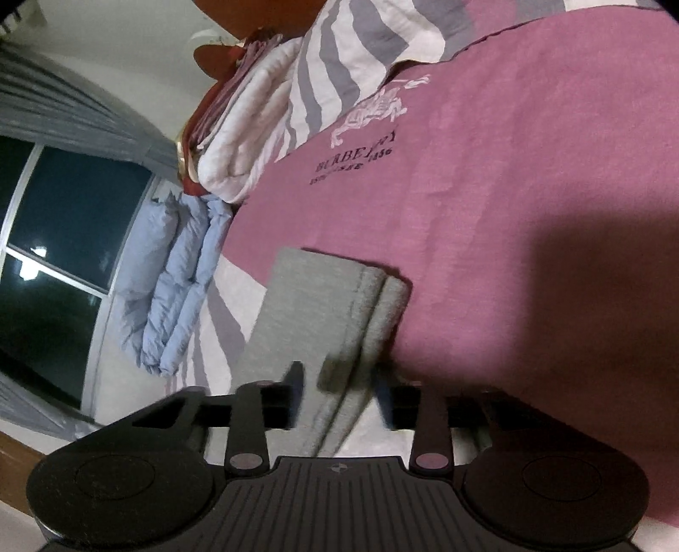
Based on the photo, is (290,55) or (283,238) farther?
(290,55)

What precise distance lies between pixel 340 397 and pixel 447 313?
0.072 m

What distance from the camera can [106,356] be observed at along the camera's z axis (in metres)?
1.459

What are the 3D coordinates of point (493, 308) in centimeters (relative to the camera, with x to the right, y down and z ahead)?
(6.0, 0.5, 11.2)

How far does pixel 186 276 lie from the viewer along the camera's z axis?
793 millimetres

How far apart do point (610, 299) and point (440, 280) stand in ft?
0.263

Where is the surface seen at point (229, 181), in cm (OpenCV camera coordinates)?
(-28.6, -29.5, 75.0)

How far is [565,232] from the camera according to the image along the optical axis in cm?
9.4

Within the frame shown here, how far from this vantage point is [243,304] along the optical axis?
40.8 centimetres

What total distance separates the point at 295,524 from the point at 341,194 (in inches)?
10.51

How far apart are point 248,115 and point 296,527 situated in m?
0.863

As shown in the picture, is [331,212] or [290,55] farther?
[290,55]

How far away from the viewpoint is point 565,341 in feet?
0.273

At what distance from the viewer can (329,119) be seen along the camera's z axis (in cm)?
41.7

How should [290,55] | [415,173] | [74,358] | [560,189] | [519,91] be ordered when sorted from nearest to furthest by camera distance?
[560,189], [519,91], [415,173], [290,55], [74,358]

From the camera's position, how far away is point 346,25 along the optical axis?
0.962 feet

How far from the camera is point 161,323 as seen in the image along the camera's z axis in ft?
2.580

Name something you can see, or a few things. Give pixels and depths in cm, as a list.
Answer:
- pink sheet (531, 170): 11.4 cm
- striped pillow (352, 55): 31.5 cm
- pants (331, 306): 19.0 cm
